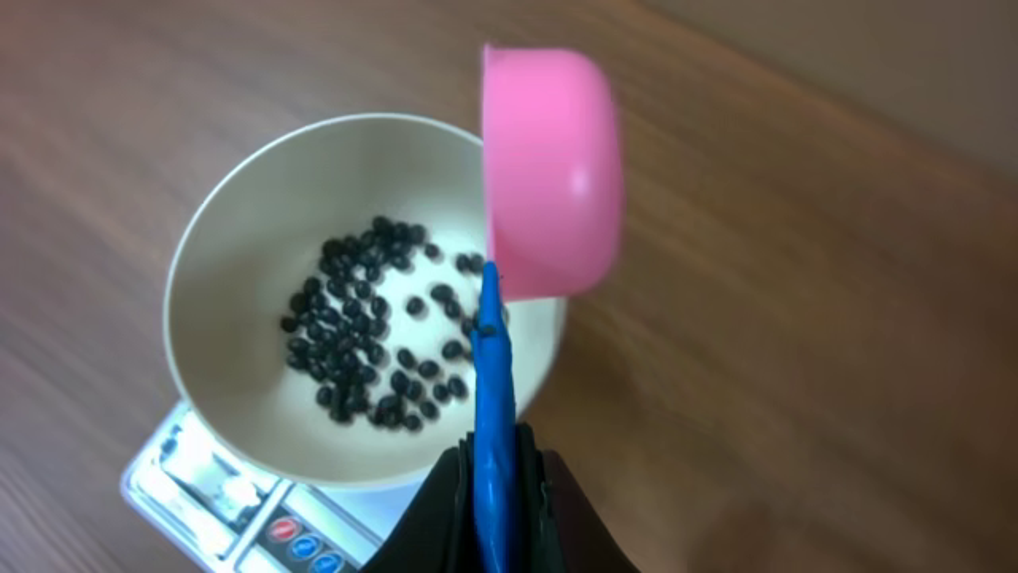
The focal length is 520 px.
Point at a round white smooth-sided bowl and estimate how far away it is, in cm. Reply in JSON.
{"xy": [366, 166], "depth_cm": 26.5}
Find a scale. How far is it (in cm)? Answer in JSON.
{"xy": [252, 522], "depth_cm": 26.1}
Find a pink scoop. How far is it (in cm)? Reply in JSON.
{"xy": [552, 161], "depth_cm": 13.0}
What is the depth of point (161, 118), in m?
0.367
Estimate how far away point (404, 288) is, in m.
0.280
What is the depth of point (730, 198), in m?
0.346
